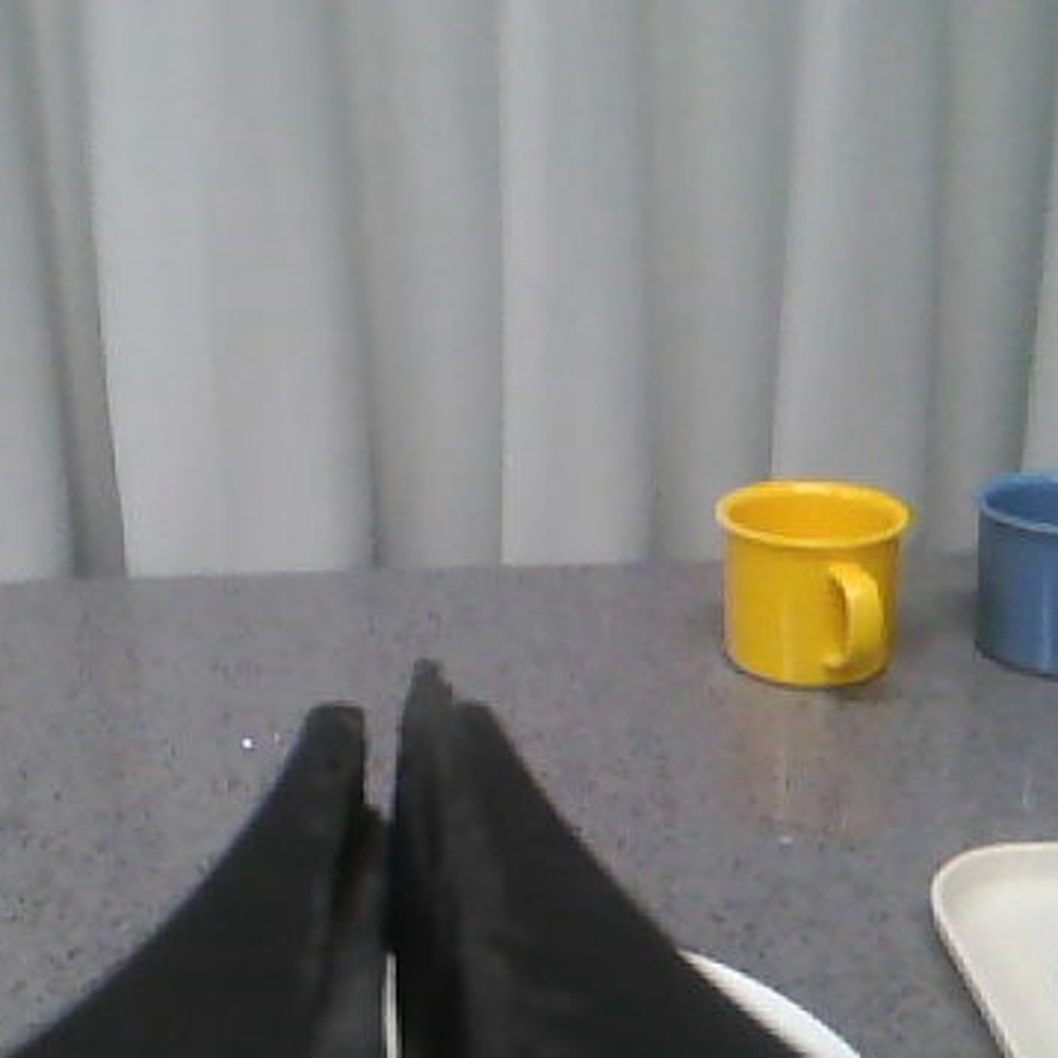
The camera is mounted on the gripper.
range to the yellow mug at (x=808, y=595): 58.9 cm
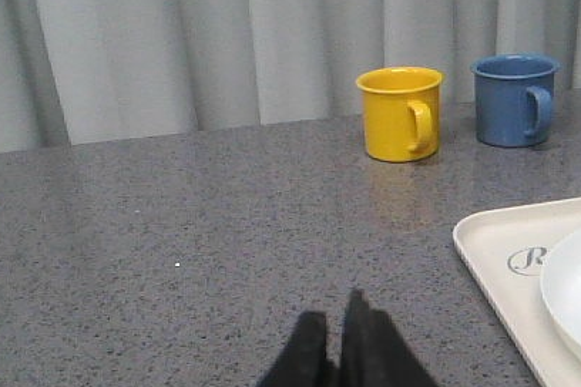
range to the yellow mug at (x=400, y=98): 59.5 cm
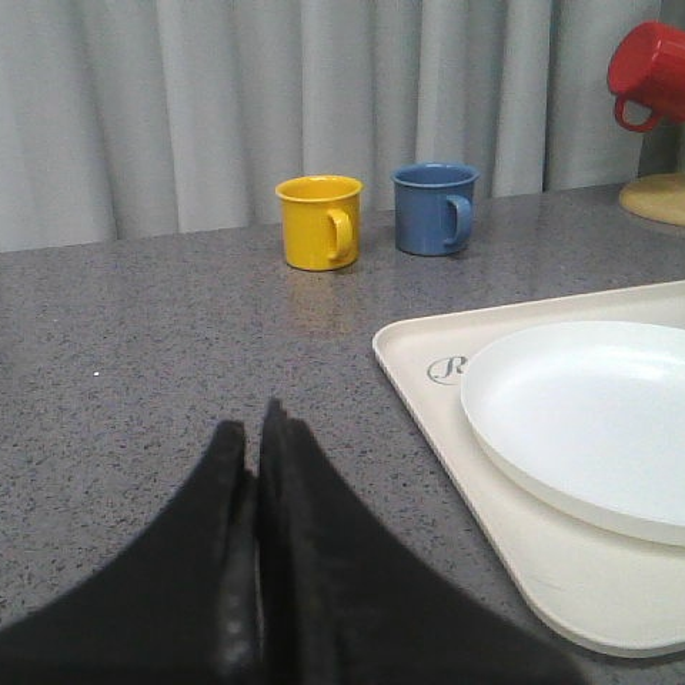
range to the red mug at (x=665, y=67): 60.8 cm
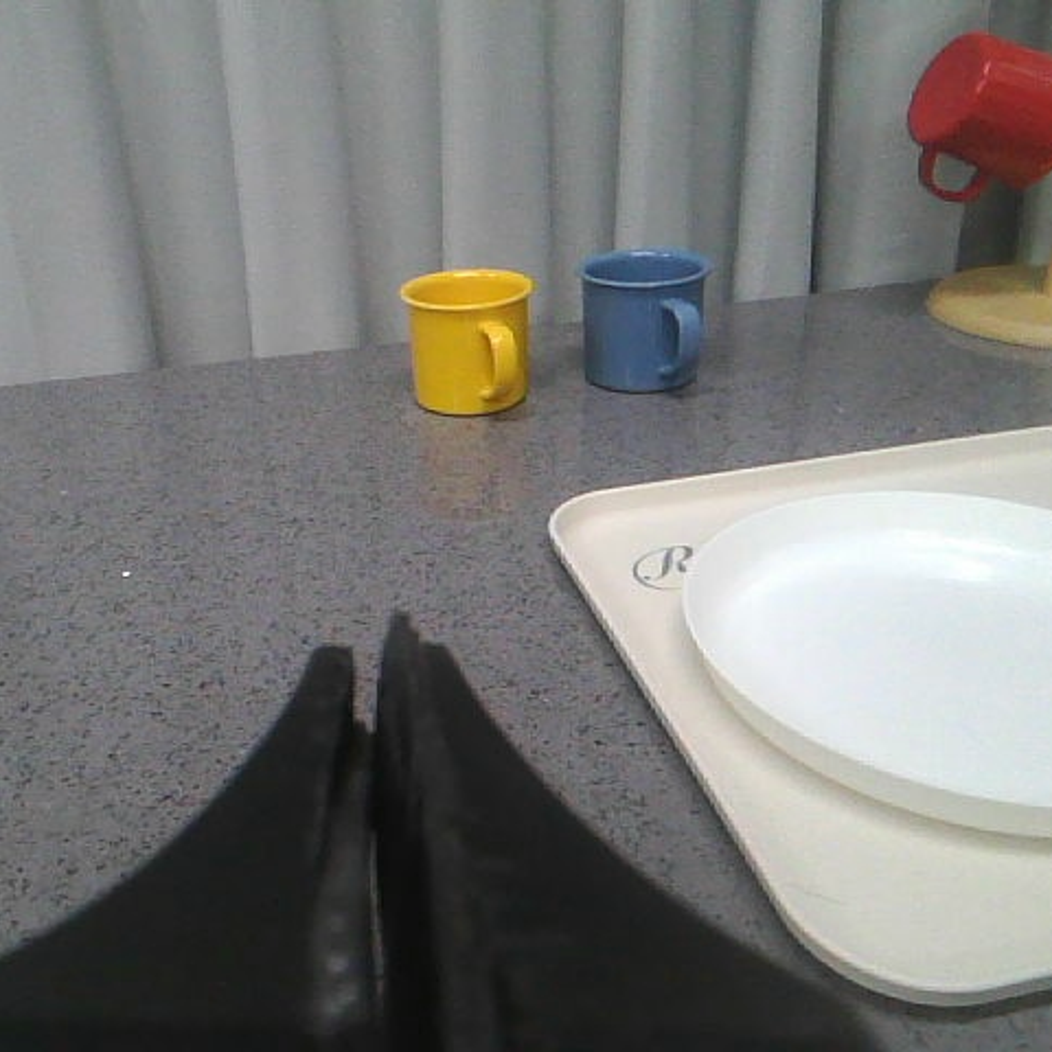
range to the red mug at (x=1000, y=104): 60.9 cm
